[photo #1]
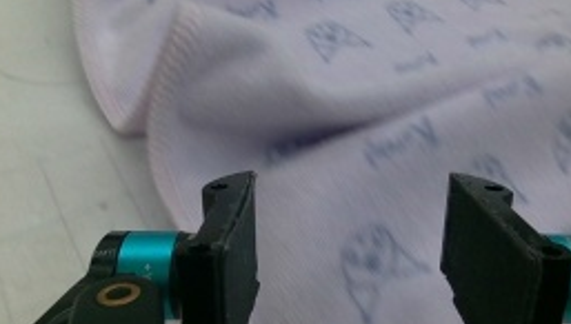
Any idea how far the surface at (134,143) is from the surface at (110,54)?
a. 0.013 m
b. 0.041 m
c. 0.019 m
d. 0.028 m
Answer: b. 0.041 m
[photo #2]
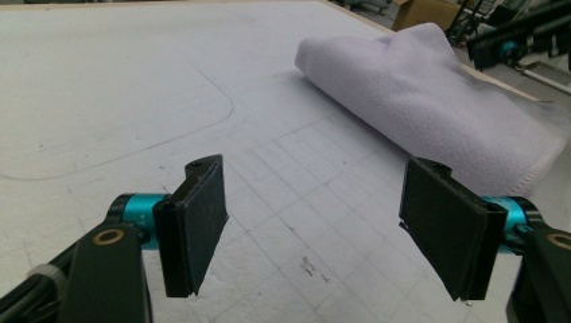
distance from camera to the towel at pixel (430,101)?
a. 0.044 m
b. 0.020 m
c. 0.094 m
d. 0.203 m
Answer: d. 0.203 m
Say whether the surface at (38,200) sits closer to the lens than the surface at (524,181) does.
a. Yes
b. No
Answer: a. Yes
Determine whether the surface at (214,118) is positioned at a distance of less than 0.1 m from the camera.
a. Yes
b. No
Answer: b. No
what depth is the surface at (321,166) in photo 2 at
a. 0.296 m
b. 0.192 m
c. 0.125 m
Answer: b. 0.192 m
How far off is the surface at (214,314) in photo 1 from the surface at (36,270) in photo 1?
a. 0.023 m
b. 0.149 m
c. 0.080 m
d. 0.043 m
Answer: c. 0.080 m
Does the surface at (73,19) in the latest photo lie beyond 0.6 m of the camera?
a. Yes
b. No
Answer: b. No
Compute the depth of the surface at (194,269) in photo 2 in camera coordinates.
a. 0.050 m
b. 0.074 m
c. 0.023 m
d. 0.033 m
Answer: b. 0.074 m
